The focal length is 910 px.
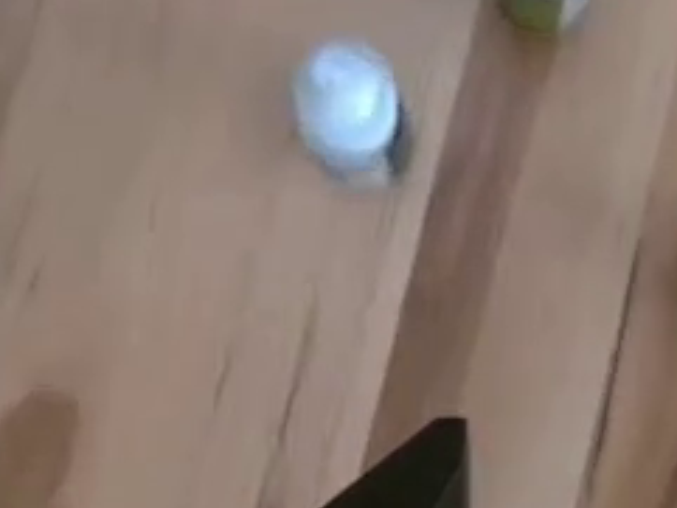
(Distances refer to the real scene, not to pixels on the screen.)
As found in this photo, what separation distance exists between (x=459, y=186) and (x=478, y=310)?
26mm

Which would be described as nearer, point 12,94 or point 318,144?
point 318,144

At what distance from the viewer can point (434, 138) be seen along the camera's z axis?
0.191 m

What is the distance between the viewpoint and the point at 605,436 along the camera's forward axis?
178 millimetres

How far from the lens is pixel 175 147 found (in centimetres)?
19.9

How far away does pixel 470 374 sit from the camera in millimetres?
184

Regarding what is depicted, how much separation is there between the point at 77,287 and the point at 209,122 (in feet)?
0.141

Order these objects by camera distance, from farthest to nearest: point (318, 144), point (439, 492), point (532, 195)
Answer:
point (532, 195)
point (318, 144)
point (439, 492)

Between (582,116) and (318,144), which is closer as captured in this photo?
(318,144)

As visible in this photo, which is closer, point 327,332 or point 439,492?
point 439,492

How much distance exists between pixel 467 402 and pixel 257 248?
0.054 meters

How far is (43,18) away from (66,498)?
9.9cm

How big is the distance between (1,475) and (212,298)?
5.4cm

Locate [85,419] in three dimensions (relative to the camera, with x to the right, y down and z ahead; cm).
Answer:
(-4.9, 3.3, 19.4)

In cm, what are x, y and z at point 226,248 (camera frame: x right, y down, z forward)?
(-2.2, -0.1, 19.5)

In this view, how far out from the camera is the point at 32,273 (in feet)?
0.655

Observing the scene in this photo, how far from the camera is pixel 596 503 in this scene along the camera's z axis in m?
0.177

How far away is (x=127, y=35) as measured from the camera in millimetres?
203

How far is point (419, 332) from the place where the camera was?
0.612 feet

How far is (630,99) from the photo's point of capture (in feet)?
0.611

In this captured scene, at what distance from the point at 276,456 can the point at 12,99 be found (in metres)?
0.091

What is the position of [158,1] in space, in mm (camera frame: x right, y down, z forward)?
(-36, -53, 203)

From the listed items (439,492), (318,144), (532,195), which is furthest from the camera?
(532,195)
